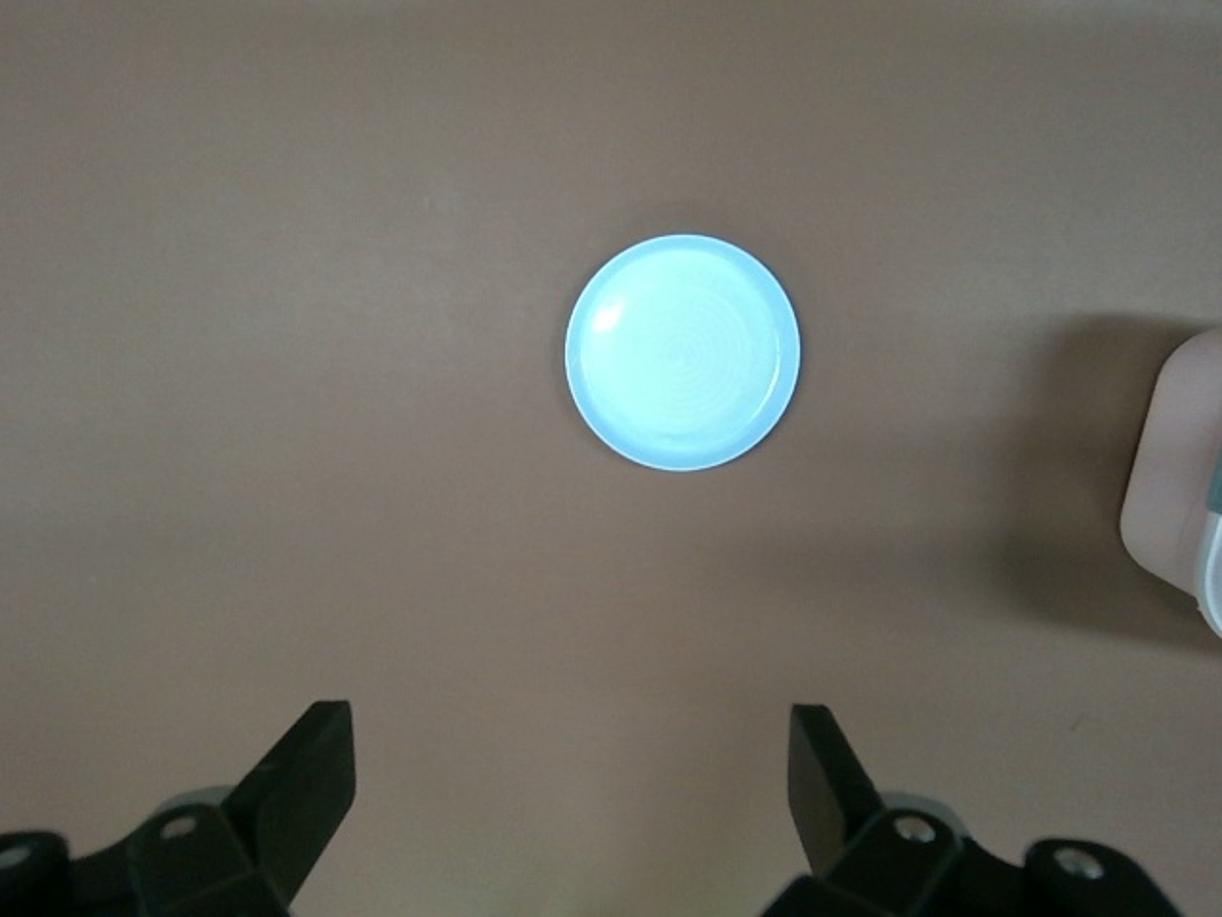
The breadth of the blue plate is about 187 millimetres.
